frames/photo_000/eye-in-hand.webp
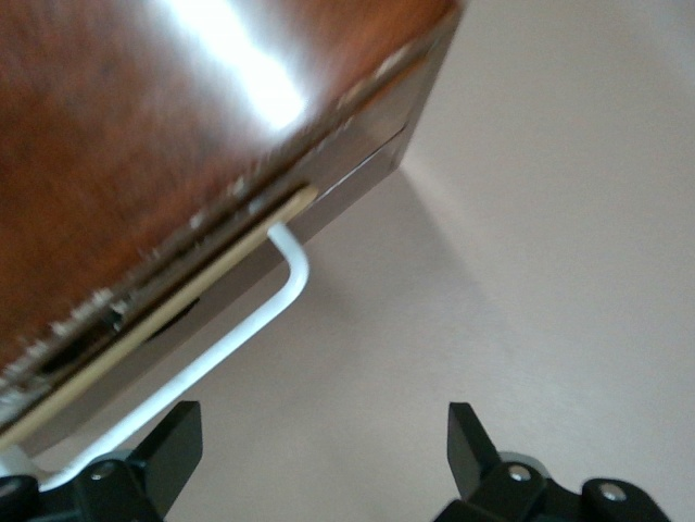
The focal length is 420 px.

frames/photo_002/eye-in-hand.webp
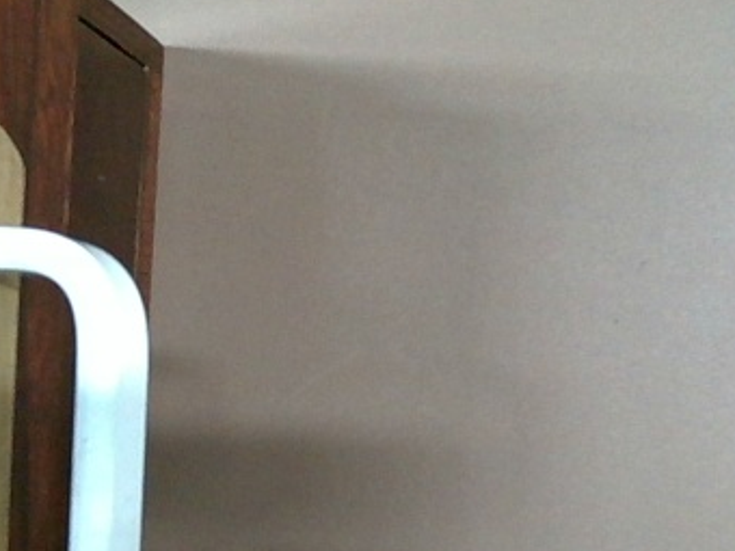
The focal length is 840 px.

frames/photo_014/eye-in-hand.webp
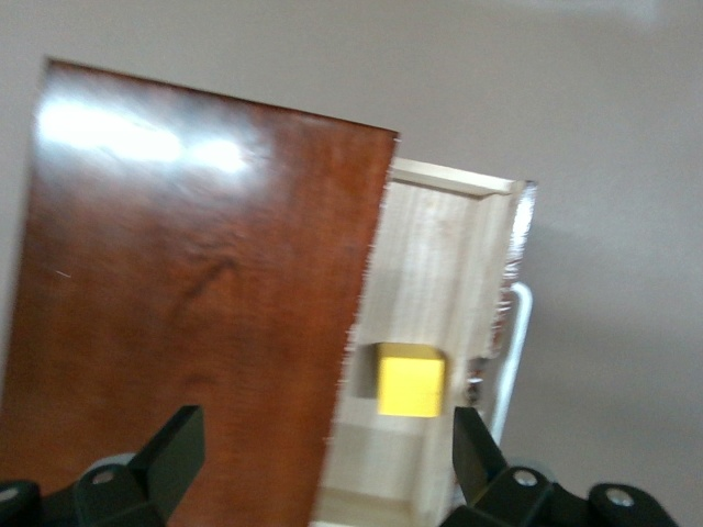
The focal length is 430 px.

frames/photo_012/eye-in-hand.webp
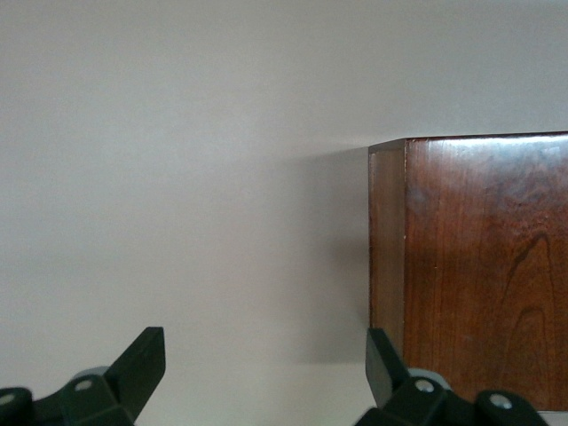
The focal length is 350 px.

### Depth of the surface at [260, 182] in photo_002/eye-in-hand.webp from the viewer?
roughly 0.299 metres

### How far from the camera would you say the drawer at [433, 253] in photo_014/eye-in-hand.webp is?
roughly 0.391 metres

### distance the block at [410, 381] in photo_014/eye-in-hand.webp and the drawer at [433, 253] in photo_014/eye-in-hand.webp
roughly 0.117 metres

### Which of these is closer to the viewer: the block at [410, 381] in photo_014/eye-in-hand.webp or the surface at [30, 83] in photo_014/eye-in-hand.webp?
the block at [410, 381] in photo_014/eye-in-hand.webp

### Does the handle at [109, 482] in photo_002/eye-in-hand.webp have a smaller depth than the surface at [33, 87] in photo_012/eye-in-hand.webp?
yep

